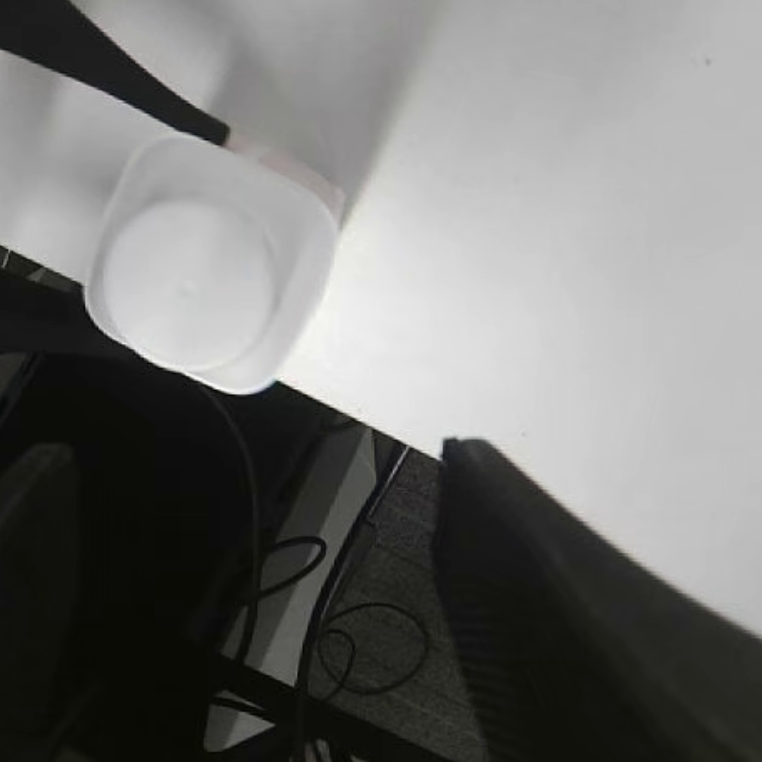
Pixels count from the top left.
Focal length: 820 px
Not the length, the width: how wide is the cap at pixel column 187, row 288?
0.060m

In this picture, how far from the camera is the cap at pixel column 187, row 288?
0.185m

